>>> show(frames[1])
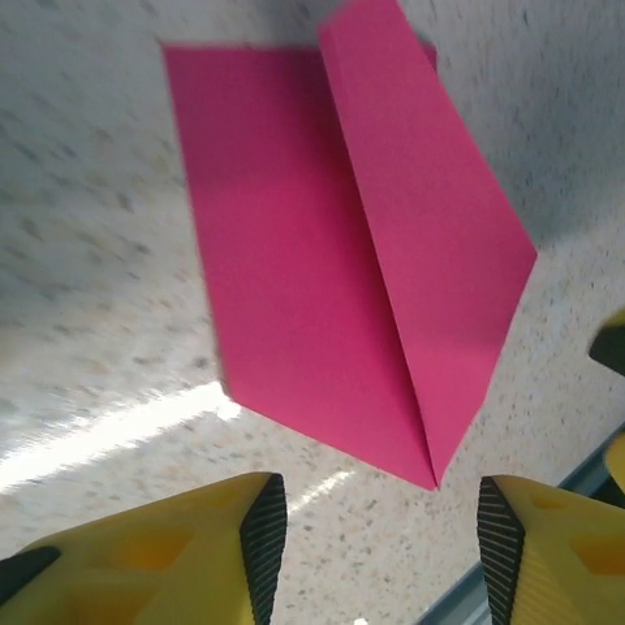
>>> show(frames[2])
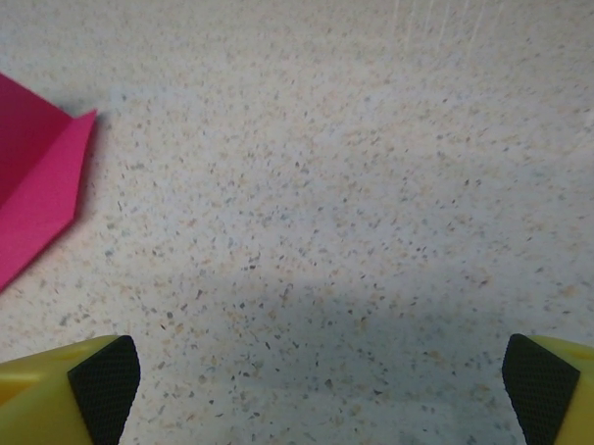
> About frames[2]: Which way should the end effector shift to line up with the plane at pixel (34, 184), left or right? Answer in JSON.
{"estimate": "left"}
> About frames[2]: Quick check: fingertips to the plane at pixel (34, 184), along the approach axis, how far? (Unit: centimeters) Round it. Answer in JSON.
{"estimate_cm": 13}
